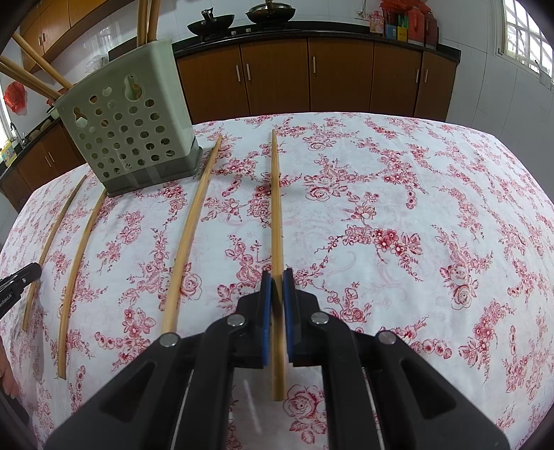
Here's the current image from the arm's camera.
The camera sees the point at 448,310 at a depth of one hundred three millimetres.
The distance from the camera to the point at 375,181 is one hundred eighty-eight millimetres.
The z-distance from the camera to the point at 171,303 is one hundred twenty-three millimetres.
